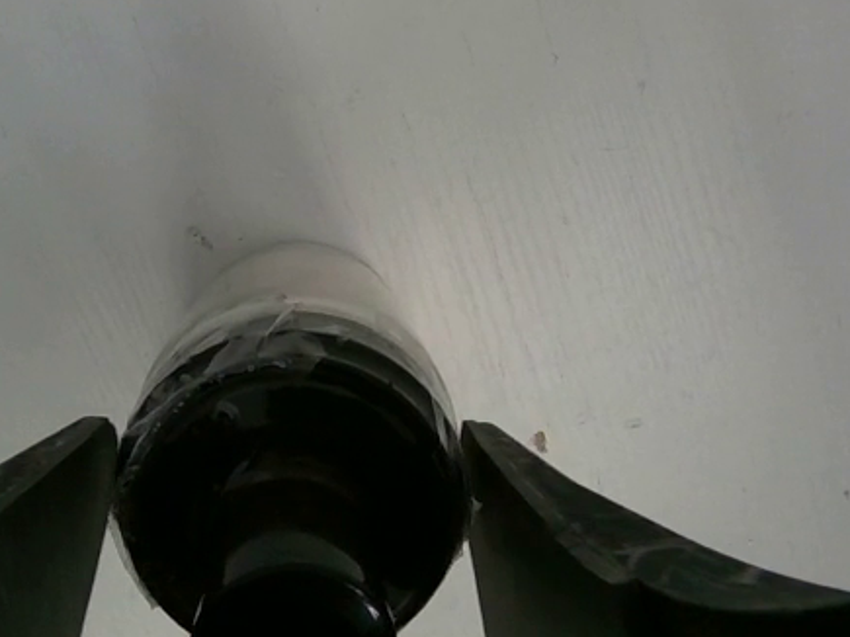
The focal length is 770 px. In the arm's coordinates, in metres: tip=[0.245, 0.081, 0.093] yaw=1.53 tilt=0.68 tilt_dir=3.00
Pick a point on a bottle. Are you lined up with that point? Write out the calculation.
Bottle: pixel (294, 505)
Spot straight below the gripper: (284, 437)
Error right in the picture ≈ 0.001 m
Error up in the picture ≈ 0.005 m, ignoring height (the point only appears below the landing spot because of the viewpoint)
Picture right, in the arm's axes = (cos(yaw), sin(yaw)) = (cos(1.53), sin(1.53)) = (0.041, 0.999)
Picture up, in the arm's axes = (-sin(yaw), cos(yaw)) = (-0.999, 0.041)
Move = error right · picture right + error up · picture up = 0.001 · (0.041, 0.999) + 0.005 · (-0.999, 0.041) = (-0.005, 0.001) m
Goal = tip + move = (0.245, 0.081) + (-0.005, 0.001) = (0.240, 0.082) m
Length of the move = √((-0.005)² + 0.001²) = 0.005 m
Lined up (within 0.02 m)? 0.005 < 0.02, so yes
